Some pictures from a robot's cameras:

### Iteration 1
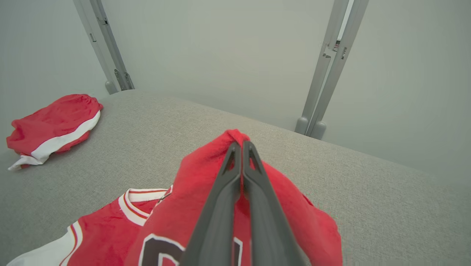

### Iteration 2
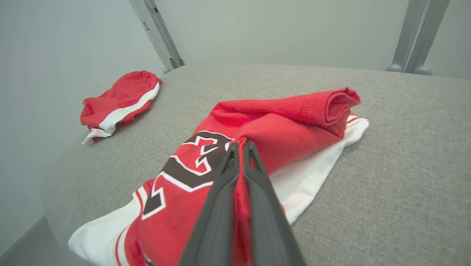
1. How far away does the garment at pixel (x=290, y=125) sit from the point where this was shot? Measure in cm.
I'd estimate 14.4 cm.
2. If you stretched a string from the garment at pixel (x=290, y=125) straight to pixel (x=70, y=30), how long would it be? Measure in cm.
83.7 cm
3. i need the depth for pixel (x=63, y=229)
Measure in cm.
I'd estimate 25.1 cm.
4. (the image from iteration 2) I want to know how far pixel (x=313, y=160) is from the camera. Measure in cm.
I'd say 18.6 cm.
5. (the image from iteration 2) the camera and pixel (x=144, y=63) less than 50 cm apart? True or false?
false
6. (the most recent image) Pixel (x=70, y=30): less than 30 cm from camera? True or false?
false
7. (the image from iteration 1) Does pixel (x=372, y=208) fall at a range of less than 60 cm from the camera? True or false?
true
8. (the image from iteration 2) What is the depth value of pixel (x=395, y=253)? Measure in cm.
Close to 12.6 cm.
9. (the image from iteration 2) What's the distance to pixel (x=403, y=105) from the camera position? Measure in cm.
Around 22.1 cm.
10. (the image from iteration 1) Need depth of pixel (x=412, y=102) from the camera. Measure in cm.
Its depth is about 50.6 cm.
